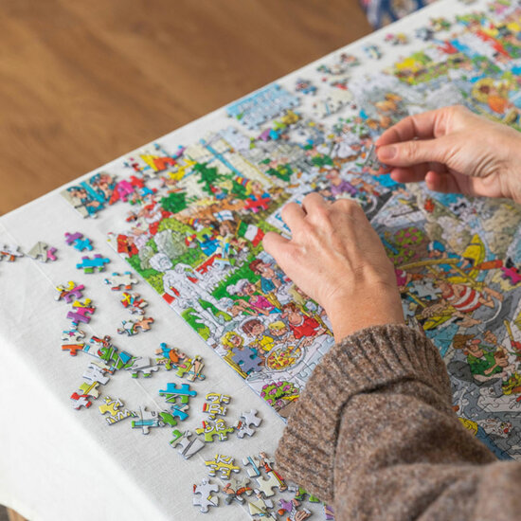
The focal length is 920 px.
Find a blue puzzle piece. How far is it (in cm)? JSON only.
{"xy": [177, 393], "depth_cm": 64.7}
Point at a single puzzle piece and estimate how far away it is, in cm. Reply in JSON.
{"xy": [214, 430], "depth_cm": 63.5}
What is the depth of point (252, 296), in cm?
70.9
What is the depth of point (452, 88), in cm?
87.7
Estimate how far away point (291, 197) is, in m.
0.774
